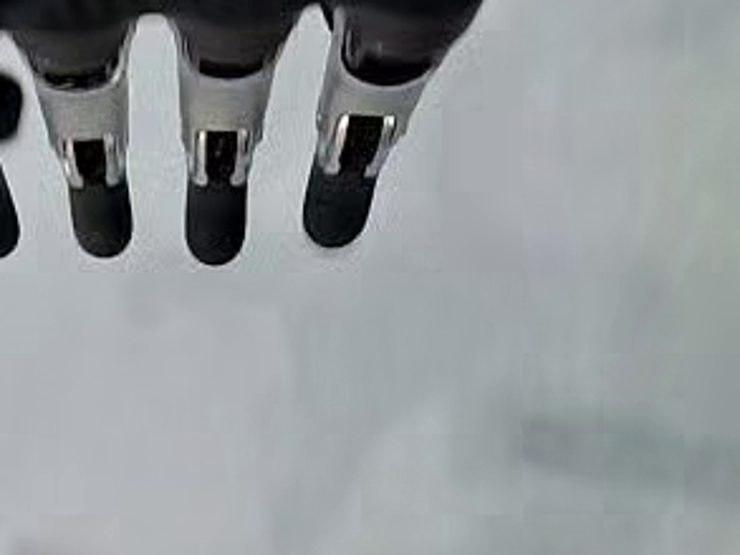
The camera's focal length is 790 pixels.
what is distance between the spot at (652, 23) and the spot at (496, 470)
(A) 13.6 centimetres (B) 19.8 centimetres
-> (B)
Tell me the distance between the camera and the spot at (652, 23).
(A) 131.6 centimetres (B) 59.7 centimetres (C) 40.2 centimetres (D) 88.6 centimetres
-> (C)
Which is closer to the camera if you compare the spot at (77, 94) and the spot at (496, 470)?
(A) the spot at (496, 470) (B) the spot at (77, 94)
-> (B)
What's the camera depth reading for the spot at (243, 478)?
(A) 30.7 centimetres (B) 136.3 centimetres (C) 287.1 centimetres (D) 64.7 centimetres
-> (A)
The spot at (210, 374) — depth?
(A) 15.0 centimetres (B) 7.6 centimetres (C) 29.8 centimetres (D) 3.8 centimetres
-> (C)
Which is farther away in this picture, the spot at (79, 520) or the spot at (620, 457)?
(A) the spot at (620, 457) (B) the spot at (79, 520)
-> (A)
